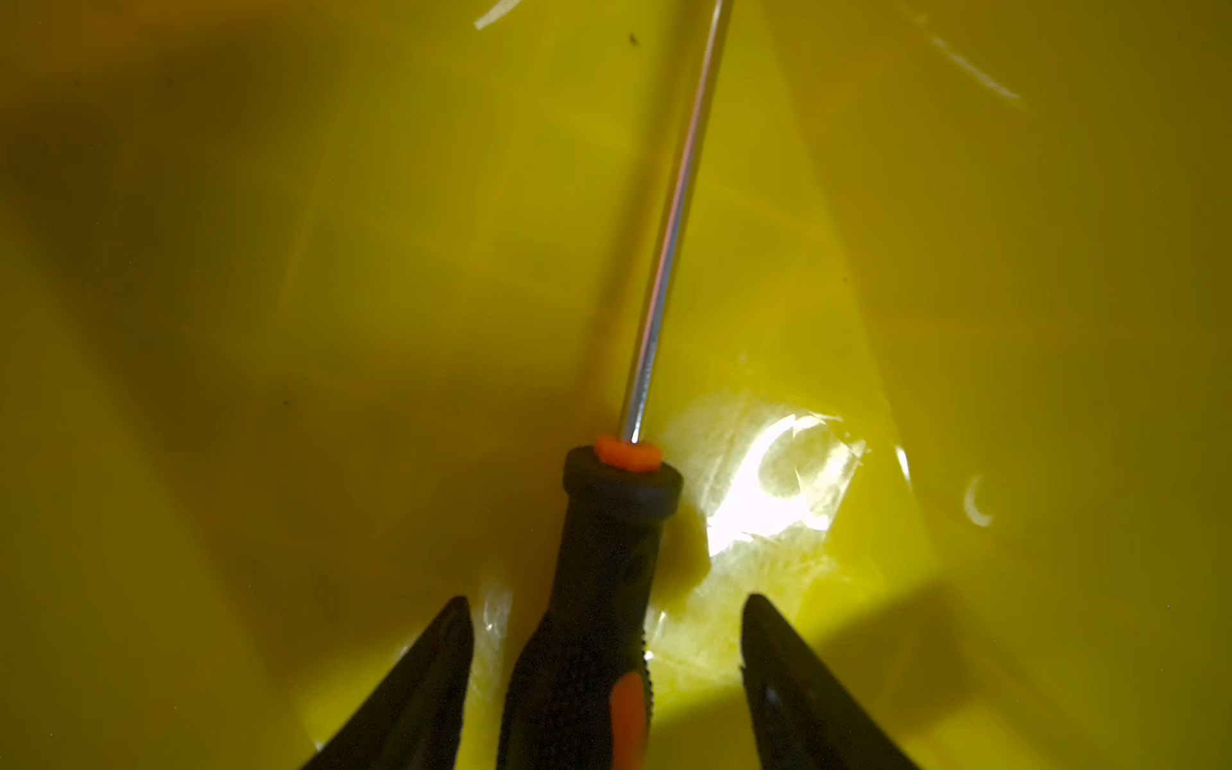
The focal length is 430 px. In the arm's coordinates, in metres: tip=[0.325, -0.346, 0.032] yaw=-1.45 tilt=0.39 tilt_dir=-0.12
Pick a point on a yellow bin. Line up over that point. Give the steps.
Yellow bin: pixel (267, 332)
Spot straight below the gripper: (604, 625)
Error right in the image ≈ -0.067 m
Error up in the image ≈ 0.059 m
Image right, in the arm's axes = (cos(yaw), sin(yaw)) = (cos(-1.45), sin(-1.45)) = (0.121, -0.993)
Image up, in the arm's axes = (-sin(yaw), cos(yaw)) = (0.993, 0.121)
Move = error right * image right + error up * image up = -0.067 * (0.121, -0.993) + 0.059 * (0.993, 0.121) = (0.050, 0.074) m
Target = tip + move = (0.325, -0.346) + (0.050, 0.074) = (0.375, -0.272) m
Length of the move = sqrt(0.050^2 + 0.074^2) = 0.089 m
Lined up already (within 0.02 m)? 0.089 >= 0.02, so no
